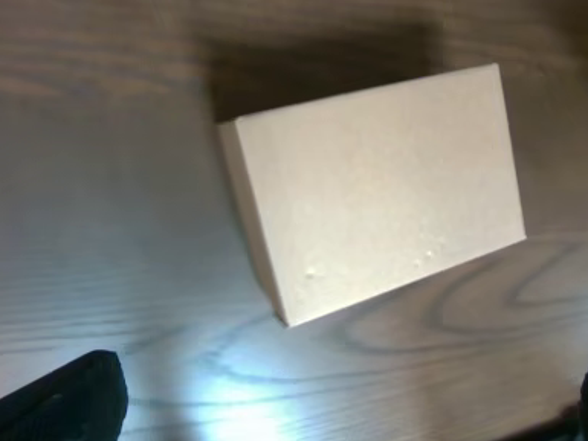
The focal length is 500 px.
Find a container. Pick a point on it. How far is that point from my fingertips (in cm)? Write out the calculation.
Where the fingertips would meet: at (343, 381), depth ≈ 9.5 cm
Container: at (376, 191), depth ≈ 32.9 cm
Forward = object depth - fingertip depth = 32.9 - 9.5 = 23.4 cm
Right of the fingertips ≈ 1.9 cm
Down from the fingertips ≈ -4.3 cm
Distance = sqrt(forward^2 + right^2 + down^2) = sqrt(23.4^2 + 1.9^2 + (-4.3)^2) = 23.9 cm
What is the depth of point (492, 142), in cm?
36.1
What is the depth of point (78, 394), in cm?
8.5
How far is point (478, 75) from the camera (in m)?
0.35
